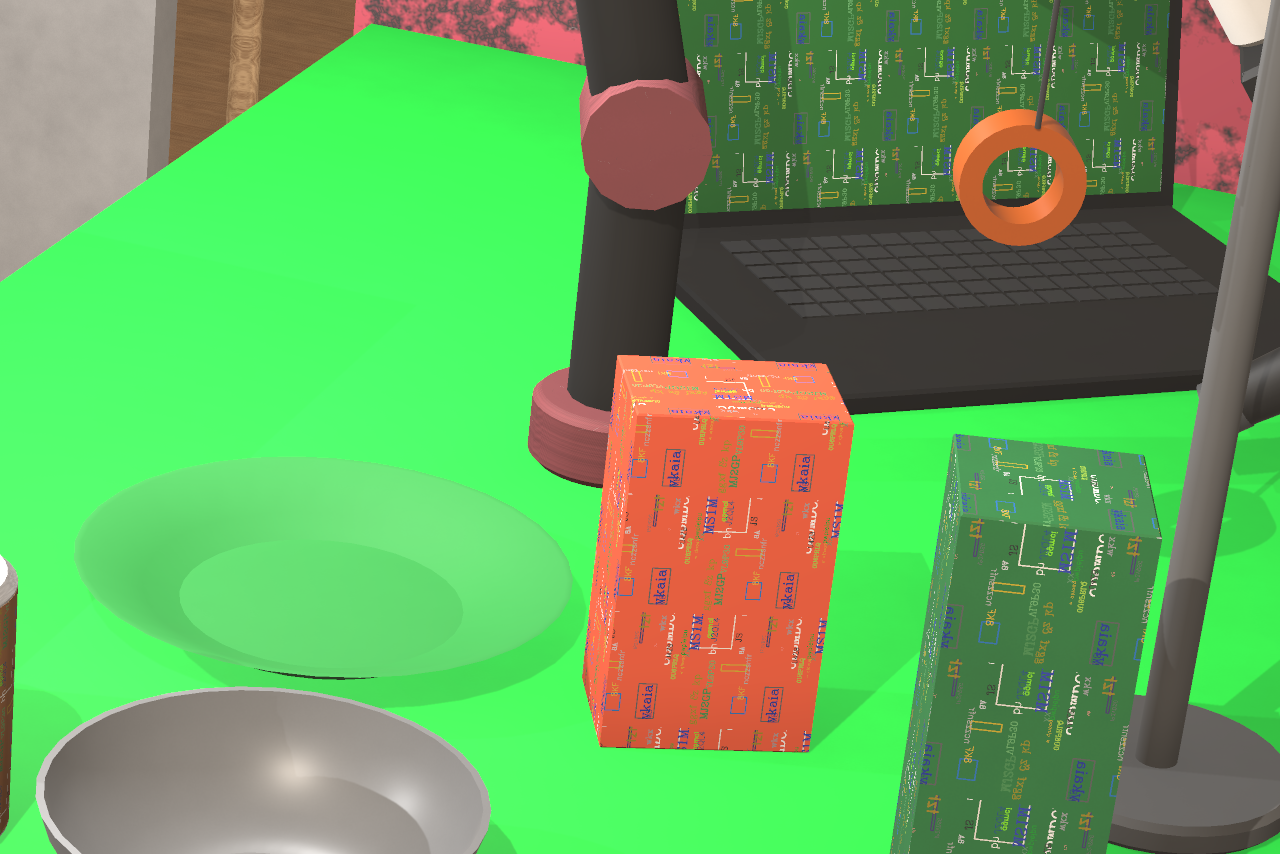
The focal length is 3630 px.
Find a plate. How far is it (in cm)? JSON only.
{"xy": [323, 567], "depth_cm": 163.0}
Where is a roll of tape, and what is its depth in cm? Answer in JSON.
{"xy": [1036, 214], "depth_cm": 142.8}
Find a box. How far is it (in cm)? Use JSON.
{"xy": [715, 553], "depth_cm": 148.0}
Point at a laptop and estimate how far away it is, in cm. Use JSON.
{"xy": [884, 225], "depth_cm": 209.5}
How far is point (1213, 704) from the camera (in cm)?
160.6
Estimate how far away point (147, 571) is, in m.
1.595
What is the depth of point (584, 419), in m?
1.737
